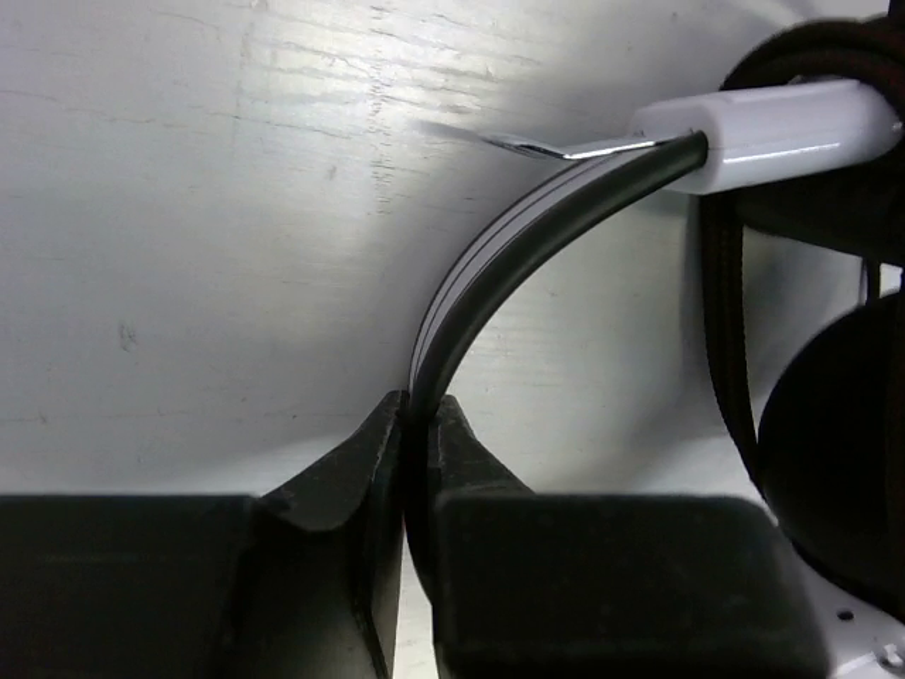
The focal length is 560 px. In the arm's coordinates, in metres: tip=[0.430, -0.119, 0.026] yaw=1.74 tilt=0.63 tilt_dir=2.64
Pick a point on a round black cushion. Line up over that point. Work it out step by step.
Round black cushion: at (835, 425)
Going straight down, the gripper lands at: (412, 395)
Gap right in the image ≈ 0.116 m
Gap up in the image ≈ -0.013 m
Image right, in the arm's axes = (cos(yaw), sin(yaw)) = (cos(1.74), sin(1.74)) = (-0.168, 0.986)
Image up, in the arm's axes = (-sin(yaw), cos(yaw)) = (-0.986, -0.168)
Move = gap right × image right + gap up × image up = 0.116 × (-0.168, 0.986) + (-0.013) × (-0.986, -0.168) = (-0.007, 0.117) m
Goal = tip + move = (0.430, -0.119) + (-0.007, 0.117) = (0.423, -0.002) m
Length of the move = √((-0.007)² + 0.117²) = 0.117 m
Lined up already (within 0.02 m)? 0.117 ≥ 0.02, so no
